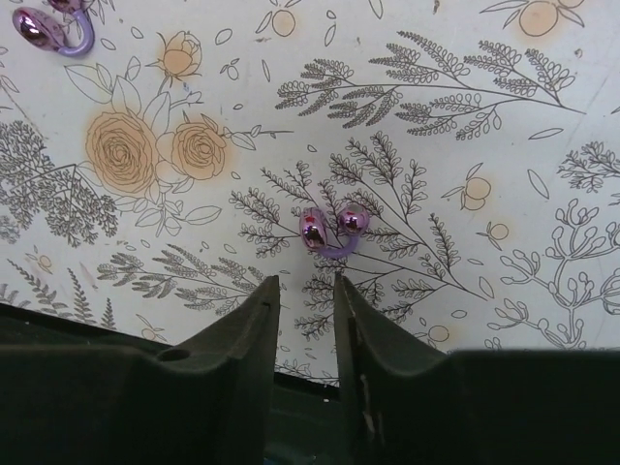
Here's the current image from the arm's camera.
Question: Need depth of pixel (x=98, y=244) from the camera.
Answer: Around 20.5 cm.

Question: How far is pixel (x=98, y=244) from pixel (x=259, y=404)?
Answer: Around 15.8 cm.

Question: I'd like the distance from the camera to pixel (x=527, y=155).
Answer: Around 14.2 cm.

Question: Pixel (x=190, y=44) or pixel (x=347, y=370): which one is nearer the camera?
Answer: Pixel (x=347, y=370).

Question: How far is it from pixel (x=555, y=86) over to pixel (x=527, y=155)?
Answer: Around 2.5 cm.

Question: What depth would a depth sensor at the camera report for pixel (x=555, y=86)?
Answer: Around 13.3 cm.

